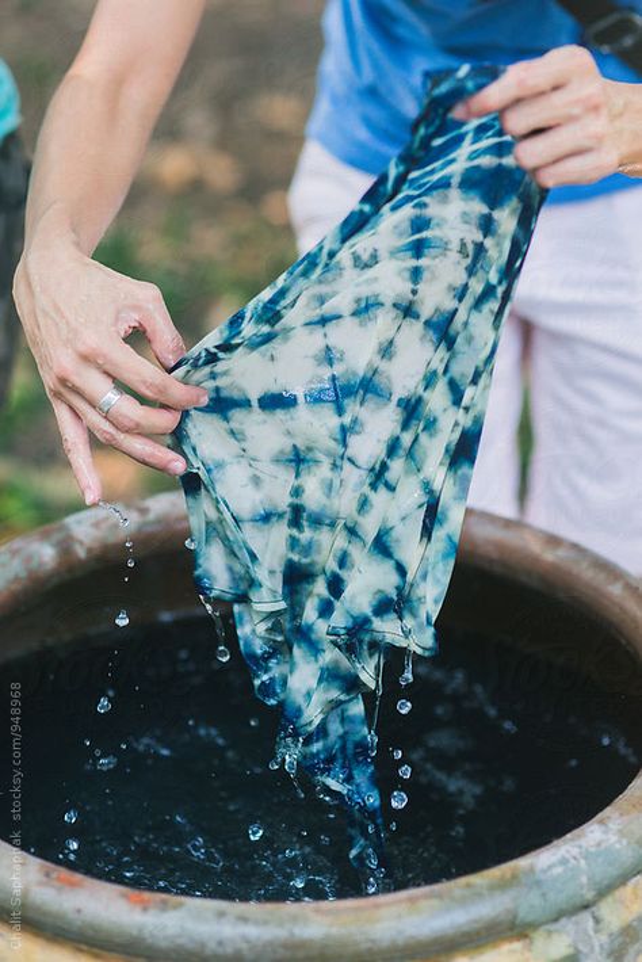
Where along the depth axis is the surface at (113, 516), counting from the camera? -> Maybe 1.47 m.
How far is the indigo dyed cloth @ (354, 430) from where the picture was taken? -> About 1.32 m.
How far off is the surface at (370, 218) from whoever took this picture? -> 1.29 m.
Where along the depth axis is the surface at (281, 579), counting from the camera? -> The camera is 1.36 m from the surface at (281, 579).
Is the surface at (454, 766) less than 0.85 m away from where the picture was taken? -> no
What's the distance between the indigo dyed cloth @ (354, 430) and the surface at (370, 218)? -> They're about 0.14 m apart.
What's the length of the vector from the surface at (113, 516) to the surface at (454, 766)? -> Estimated: 0.31 m.
